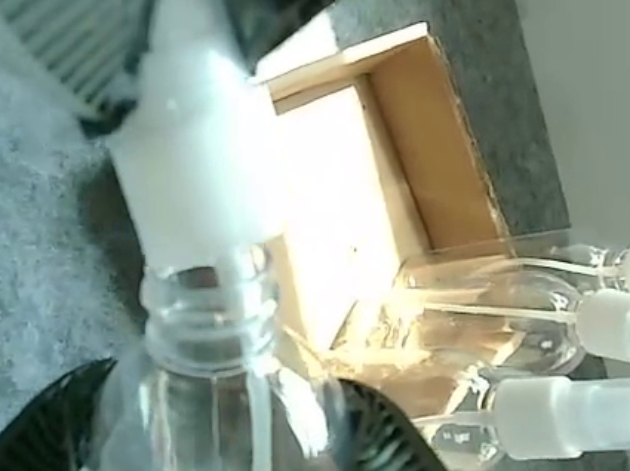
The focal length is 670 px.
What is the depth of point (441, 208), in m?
0.340
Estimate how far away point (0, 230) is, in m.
0.207
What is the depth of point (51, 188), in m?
0.218
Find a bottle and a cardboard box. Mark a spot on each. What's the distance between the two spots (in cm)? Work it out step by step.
Bottle: at (221, 434), depth: about 10.5 cm
Cardboard box: at (409, 168), depth: about 33.8 cm
Difference in the image plane: about 11.4 cm
Depth difference = 33.8 - 10.5 = 23.3 cm
Straight-line distance = sqrt(difference in the image plane^2 + depth difference^2) = sqrt(11.4^2 + 23.3^2) = 25.9 cm
